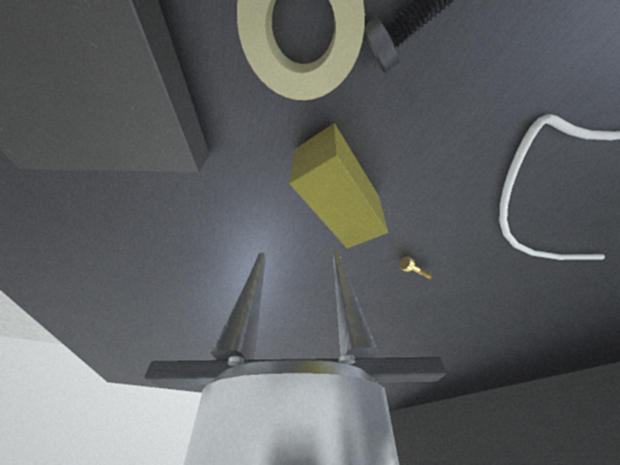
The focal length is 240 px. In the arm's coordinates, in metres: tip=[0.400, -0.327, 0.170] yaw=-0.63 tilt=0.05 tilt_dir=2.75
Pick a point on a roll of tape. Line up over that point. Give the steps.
Roll of tape: pixel (290, 71)
Going straight down, the gripper lands at: (306, 174)
Gap right in the image ≈ -0.005 m
Gap up in the image ≈ 0.072 m
Image right, in the arm's axes = (cos(yaw), sin(yaw)) = (cos(-0.63), sin(-0.63)) = (0.808, -0.589)
Image up, in the arm's axes = (-sin(yaw), cos(yaw)) = (0.589, 0.808)
Move = gap right * image right + gap up * image up = -0.005 * (0.808, -0.589) + 0.072 * (0.589, 0.808) = (0.038, 0.061) m
Goal = tip + move = (0.400, -0.327) + (0.038, 0.061) = (0.438, -0.266) m
Distance to move = sqrt(0.038^2 + 0.061^2) = 0.072 m
Already lined up (within 0.02 m)? 0.072 >= 0.02, so no
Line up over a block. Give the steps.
Block: pixel (337, 188)
Going straight down, the gripper lands at: (306, 174)
Gap right in the image ≈ 0.021 m
Gap up in the image ≈ 0.018 m (as if seen from straight overhead; perspective puts the point's pixel below the landing spot)
Image right, in the arm's axes = (cos(yaw), sin(yaw)) = (cos(-0.63), sin(-0.63)) = (0.808, -0.589)
Image up, in the arm's axes = (-sin(yaw), cos(yaw)) = (0.589, 0.808)
Move = gap right * image right + gap up * image up = 0.021 * (0.808, -0.589) + 0.018 * (0.589, 0.808) = (0.028, 0.002) m
Goal = tip + move = (0.400, -0.327) + (0.028, 0.002) = (0.428, -0.325) m
Distance to move = sqrt(0.028^2 + 0.002^2) = 0.028 m
Already lined up (within 0.02 m)? 0.028 >= 0.02, so no
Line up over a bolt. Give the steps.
Bolt: pixel (399, 30)
Going straight down, the gripper lands at: (306, 174)
Gap right in the image ≈ 0.046 m
Gap up in the image ≈ 0.087 m
Image right, in the arm's axes = (cos(yaw), sin(yaw)) = (cos(-0.63), sin(-0.63)) = (0.808, -0.589)
Image up, in the arm's axes = (-sin(yaw), cos(yaw)) = (0.589, 0.808)
Move = gap right * image right + gap up * image up = 0.046 * (0.808, -0.589) + 0.087 * (0.589, 0.808) = (0.088, 0.043) m
Goal = tip + move = (0.400, -0.327) + (0.088, 0.043) = (0.488, -0.284) m
Distance to move = sqrt(0.088^2 + 0.043^2) = 0.098 m
Already lined up (within 0.02 m)? 0.098 >= 0.02, so no
